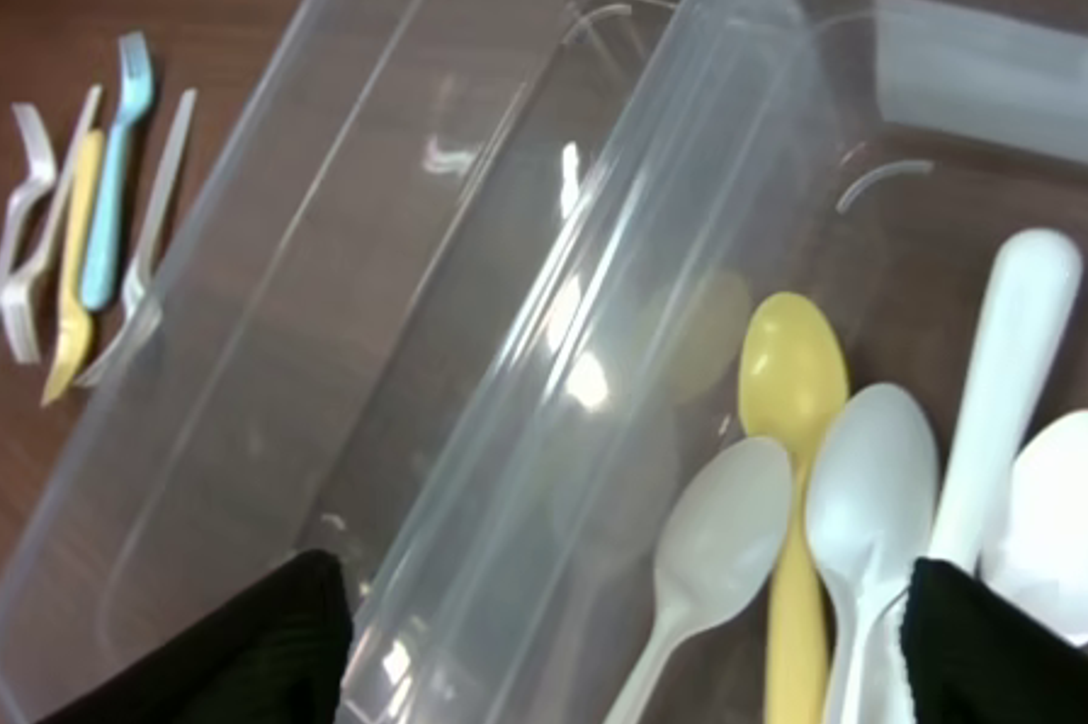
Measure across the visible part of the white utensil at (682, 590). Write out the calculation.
Real size ≈ 2.8 cm
Opposite edges: (653, 576), (734, 616)
Apparent size = √((734 - 653)² + (616 - 576)²) = 90 px
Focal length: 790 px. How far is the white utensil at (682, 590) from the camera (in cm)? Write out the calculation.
Depth = focal length · real size / apparent size = 790 · 2.8 / 90 = 24.6 cm
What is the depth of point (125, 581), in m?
0.274
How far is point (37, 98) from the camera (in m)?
0.491
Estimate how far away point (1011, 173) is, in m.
0.238
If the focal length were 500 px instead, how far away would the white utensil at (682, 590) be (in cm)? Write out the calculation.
Depth = focal length · real size / apparent size = 500 · 2.8 / 90 = 15.6 cm
